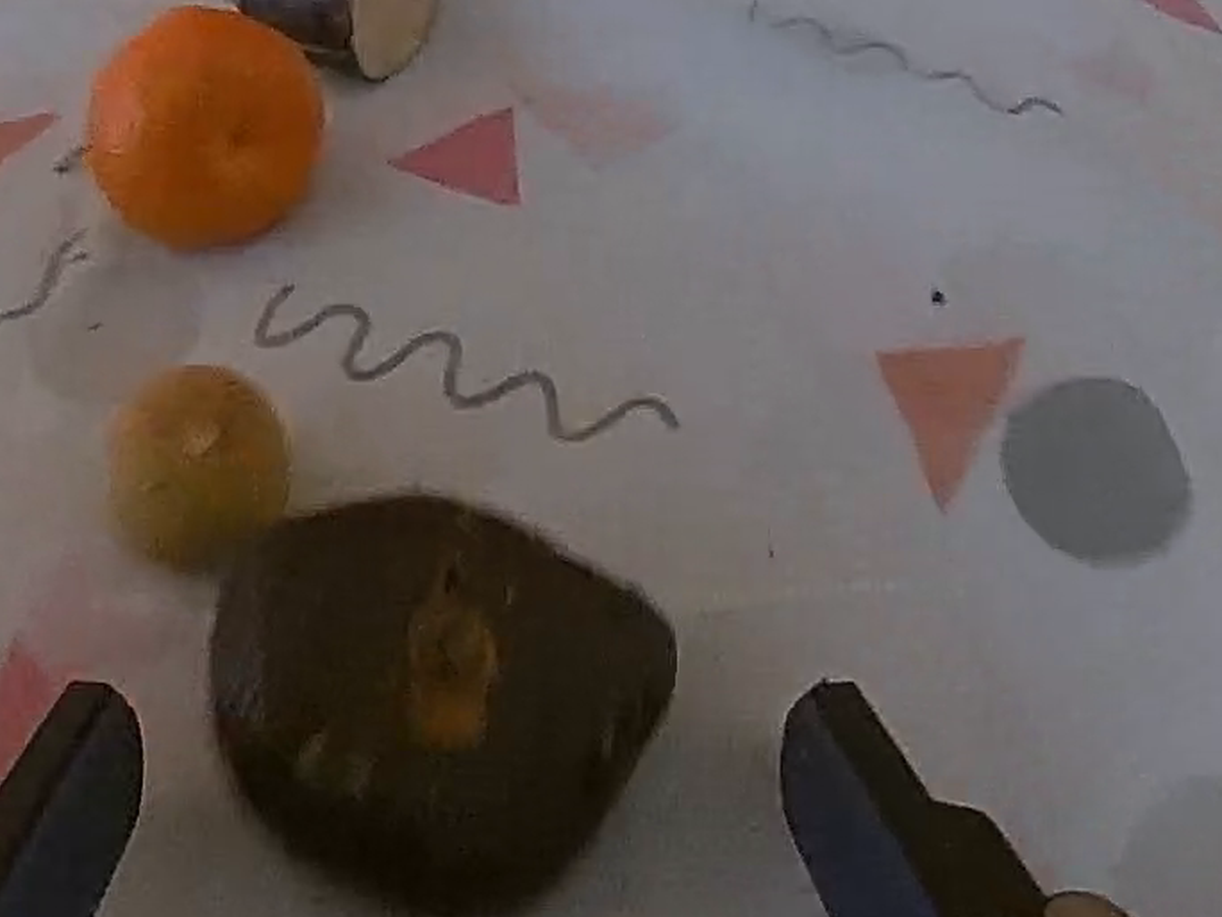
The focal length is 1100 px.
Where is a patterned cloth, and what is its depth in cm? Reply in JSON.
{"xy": [1199, 224], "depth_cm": 17.1}
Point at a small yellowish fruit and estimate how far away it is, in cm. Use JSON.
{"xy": [199, 465], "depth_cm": 13.4}
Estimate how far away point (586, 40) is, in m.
0.215
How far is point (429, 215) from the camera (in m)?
0.189
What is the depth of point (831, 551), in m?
0.140
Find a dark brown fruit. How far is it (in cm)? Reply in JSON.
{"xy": [440, 724], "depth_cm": 10.7}
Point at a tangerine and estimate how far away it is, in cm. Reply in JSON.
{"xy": [208, 126], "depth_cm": 16.7}
